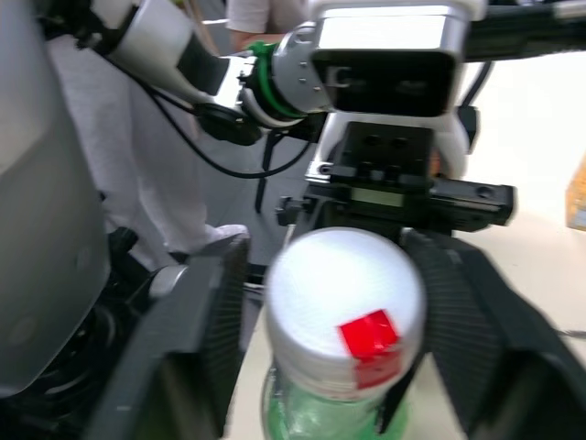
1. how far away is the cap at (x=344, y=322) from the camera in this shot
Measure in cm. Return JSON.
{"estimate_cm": 7.8}
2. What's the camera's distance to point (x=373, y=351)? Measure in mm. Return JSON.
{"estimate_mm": 72}
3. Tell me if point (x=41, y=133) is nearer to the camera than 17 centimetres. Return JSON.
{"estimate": false}
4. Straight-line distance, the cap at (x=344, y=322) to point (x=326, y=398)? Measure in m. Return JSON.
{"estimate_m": 0.023}
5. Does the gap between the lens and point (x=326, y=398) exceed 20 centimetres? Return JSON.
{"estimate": false}
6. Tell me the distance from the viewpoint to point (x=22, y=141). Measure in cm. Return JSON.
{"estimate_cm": 20.6}
